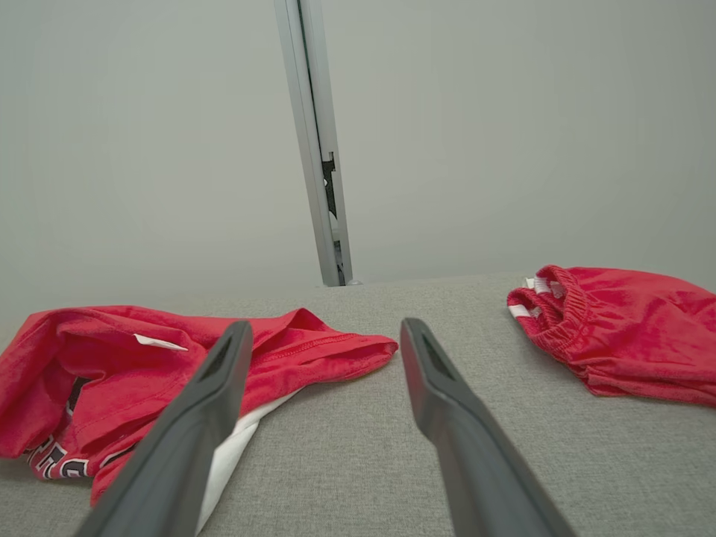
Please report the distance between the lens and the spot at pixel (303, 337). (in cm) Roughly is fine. roughly 30cm
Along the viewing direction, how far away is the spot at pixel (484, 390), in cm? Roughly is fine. roughly 28cm
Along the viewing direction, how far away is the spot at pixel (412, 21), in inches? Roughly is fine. roughly 24in
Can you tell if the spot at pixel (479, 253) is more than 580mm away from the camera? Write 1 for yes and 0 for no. 1
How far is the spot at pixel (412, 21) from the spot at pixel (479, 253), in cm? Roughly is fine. roughly 43cm
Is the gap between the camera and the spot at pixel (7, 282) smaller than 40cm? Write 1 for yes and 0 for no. 0
